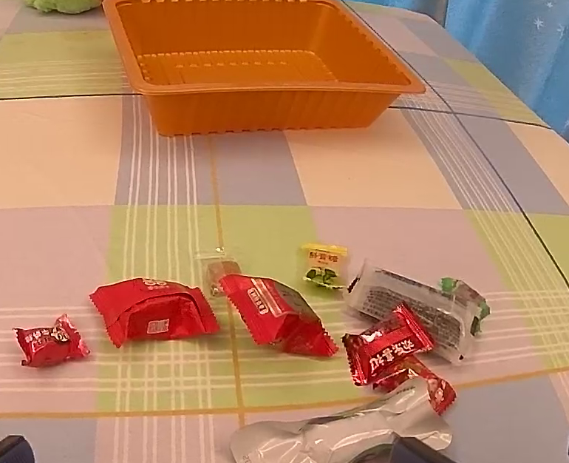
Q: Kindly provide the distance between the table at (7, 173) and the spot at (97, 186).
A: 7.8 cm
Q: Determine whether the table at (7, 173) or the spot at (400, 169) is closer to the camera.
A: The table at (7, 173)
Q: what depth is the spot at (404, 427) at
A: 27.2 cm
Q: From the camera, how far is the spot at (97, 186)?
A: 40.7 cm
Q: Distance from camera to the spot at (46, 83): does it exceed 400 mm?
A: Yes
